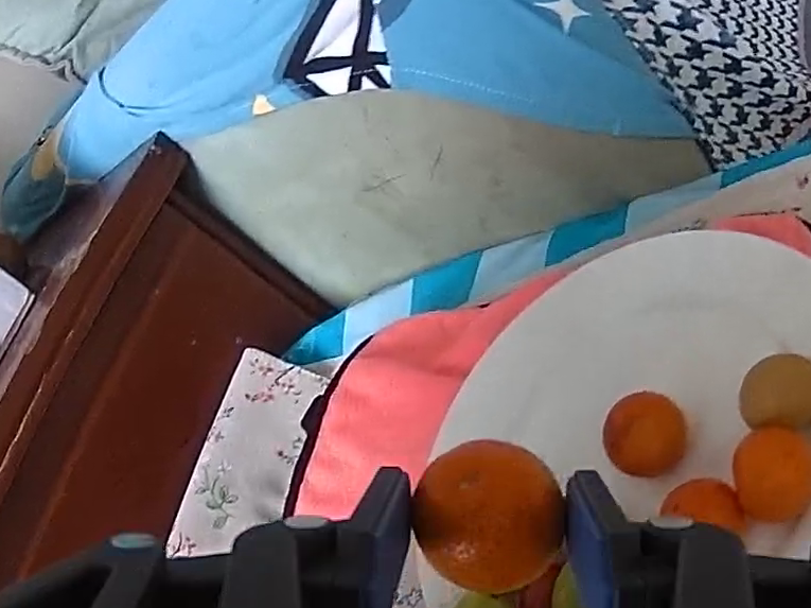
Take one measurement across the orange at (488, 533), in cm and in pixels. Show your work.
Real size ≈ 2.7 cm
Endpoints: (488, 440), (488, 593)
Size in the image = 593 - 440 = 153 px
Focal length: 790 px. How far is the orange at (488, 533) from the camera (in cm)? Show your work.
Distance = focal length * real size / size in the image = 790 * 2.7 / 153 = 13.9 cm
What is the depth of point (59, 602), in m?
0.075
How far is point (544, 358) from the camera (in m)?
0.356
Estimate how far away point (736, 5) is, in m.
0.546
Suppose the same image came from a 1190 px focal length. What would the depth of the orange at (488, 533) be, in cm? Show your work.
Distance = focal length * real size / size in the image = 1190 * 2.7 / 153 = 21.0 cm
